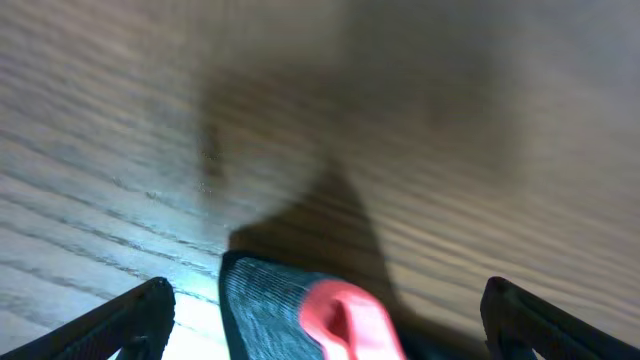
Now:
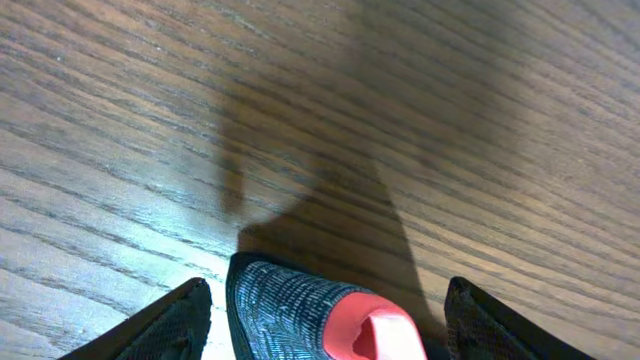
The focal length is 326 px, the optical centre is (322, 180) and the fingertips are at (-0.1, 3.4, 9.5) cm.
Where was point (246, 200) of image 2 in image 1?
[234, 203]
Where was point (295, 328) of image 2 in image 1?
[279, 312]
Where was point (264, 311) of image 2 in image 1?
[252, 299]
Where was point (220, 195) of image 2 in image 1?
[211, 200]
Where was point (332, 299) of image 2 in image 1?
[308, 283]
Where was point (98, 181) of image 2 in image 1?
[105, 190]
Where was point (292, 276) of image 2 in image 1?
[276, 269]
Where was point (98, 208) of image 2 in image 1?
[104, 214]
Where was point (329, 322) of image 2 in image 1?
[306, 304]
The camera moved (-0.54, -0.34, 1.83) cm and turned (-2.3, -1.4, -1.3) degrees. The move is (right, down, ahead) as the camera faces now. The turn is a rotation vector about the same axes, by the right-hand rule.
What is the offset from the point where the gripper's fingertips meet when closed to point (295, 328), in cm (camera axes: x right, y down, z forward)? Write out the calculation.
Same point in image 1: (279, 312)
Lens distortion: small
Without the rotation = (279, 312) rotated by (2.3, 1.4, 1.3) degrees = (285, 296)
Parallax in y = 296 - 328 = -32 px
Pixels from centre = 296 - 180 = 116 px
Depth = (focal length * move down - pixels from centre * move ahead) / parallax = (326 * (-0.34) - 116 * 1.83) / (-32) = (-110.84 - 212.28) / (-32) = -323.12 / (-32) = 10.1 cm
Right of the camera = (x - centre x) * depth / focal length = (295 - 322) * 10.1 / 326 = -0.8 cm
Down from the camera = (y - centre y) * depth / focal length = (328 - 180) * 10.1 / 326 = 4.6 cm
Offset = (right, down, depth) - fingertips = (-0.8, 4.6, 10.1) - (-0.1, 3.4, 9.5) = (-0.7, 1.2, 0.6) cm
If I closed now, would that point be between the fingertips? maybe
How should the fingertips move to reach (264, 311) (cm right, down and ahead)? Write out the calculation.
Same point in image 1: (252, 299)
Lens distortion: small
Without the rotation = (252, 299) rotated by (2.3, 1.4, 1.3) degrees = (259, 282)
Parallax in y = 282 - 311 = -29 px
Pixels from centre = 282 - 180 = 102 px
Depth = (focal length * move down - pixels from centre * move ahead) / parallax = (326 * (-0.34) - 102 * 1.83) / (-29) = (-110.84 - 186.66) / (-29) = -297.5 / (-29) = 10.3 cm
Right of the camera = (x - centre x) * depth / focal length = (264 - 322) * 10.3 / 326 = -1.8 cm
Down from the camera = (y - centre y) * depth / focal length = (311 - 180) * 10.3 / 326 = 4.1 cm
Offset = (right, down, depth) - fingertips = (-1.8, 4.1, 10.3) - (-0.1, 3.4, 9.5) = (-1.7, 0.7, 0.8) cm
If I closed now, would that point be between the fingertips? maybe
